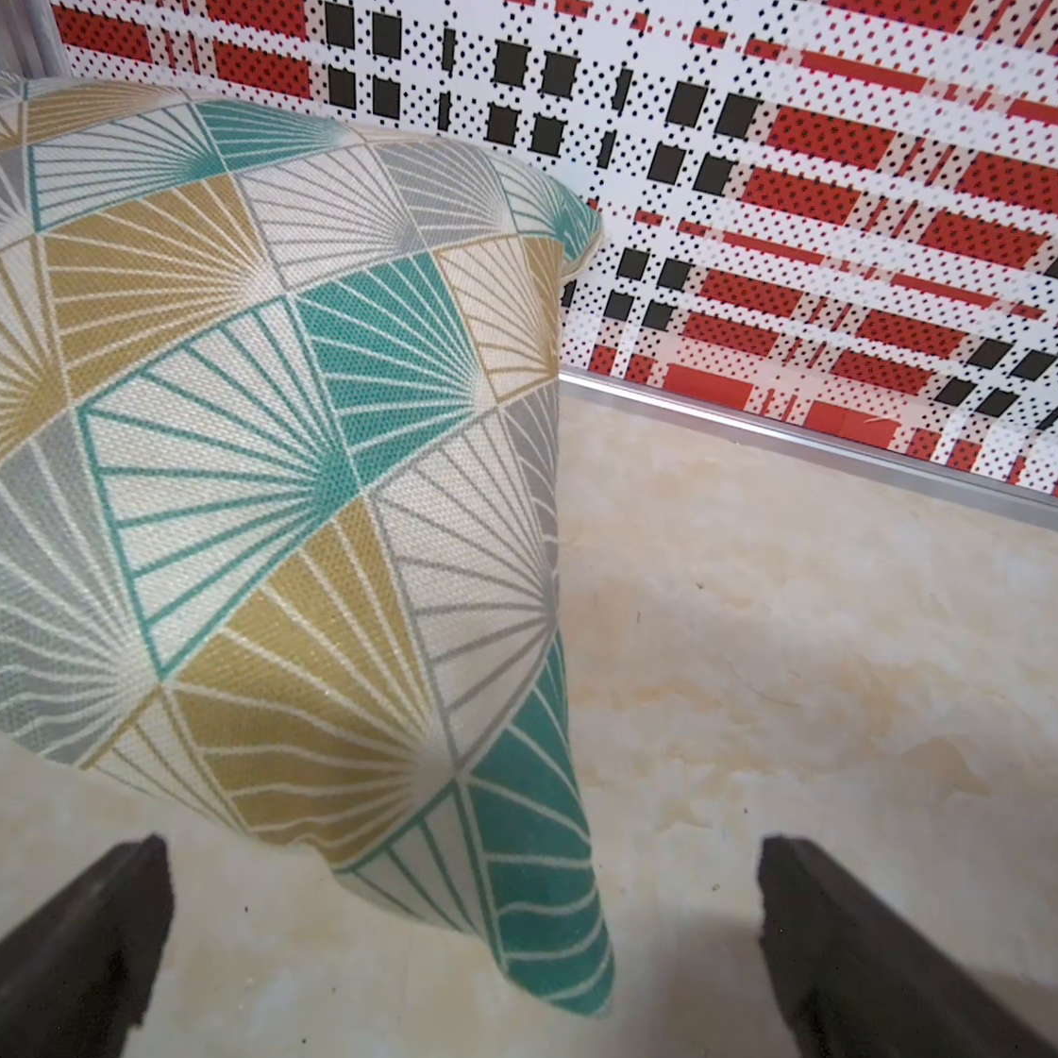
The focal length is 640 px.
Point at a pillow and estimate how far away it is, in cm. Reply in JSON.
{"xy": [67, 439], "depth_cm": 17.3}
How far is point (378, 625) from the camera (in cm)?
17.3
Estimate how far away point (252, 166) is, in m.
0.258
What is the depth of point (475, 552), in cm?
19.5
